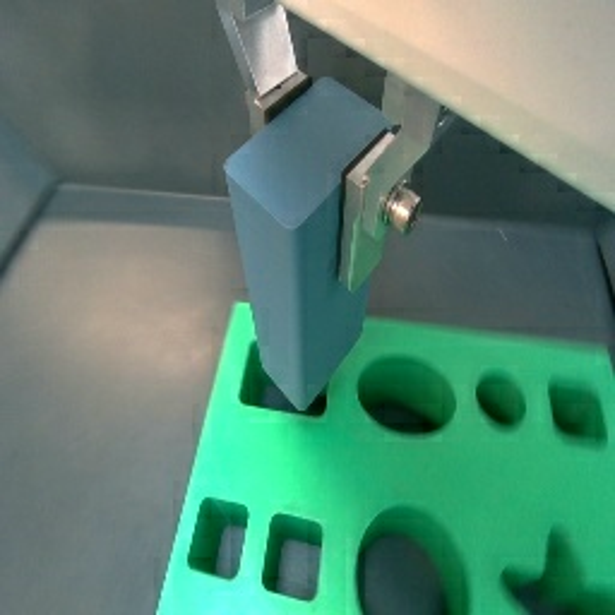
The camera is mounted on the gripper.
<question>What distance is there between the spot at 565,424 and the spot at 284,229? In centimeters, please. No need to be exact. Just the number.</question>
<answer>22</answer>
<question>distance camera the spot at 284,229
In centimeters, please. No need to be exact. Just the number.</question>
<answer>11</answer>
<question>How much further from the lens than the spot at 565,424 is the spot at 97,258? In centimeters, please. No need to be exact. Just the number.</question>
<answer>13</answer>
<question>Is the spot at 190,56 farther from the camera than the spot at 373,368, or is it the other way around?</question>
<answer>spot at 190,56</answer>
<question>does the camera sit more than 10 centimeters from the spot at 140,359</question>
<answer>yes</answer>
